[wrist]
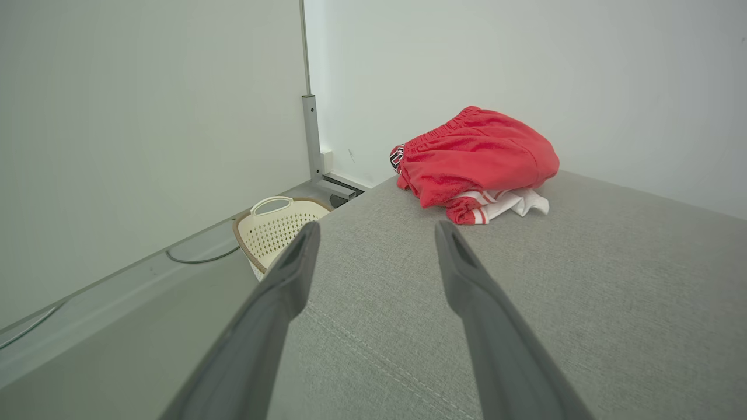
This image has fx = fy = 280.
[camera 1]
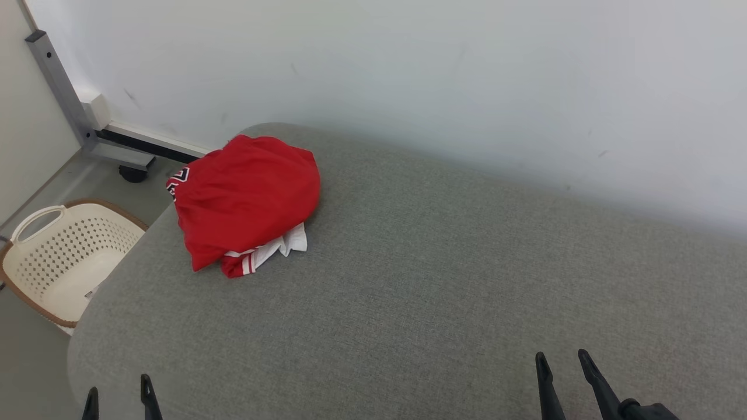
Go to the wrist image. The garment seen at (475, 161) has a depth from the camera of 33.0 centimetres.
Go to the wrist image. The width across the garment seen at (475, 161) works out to 21.0 centimetres.
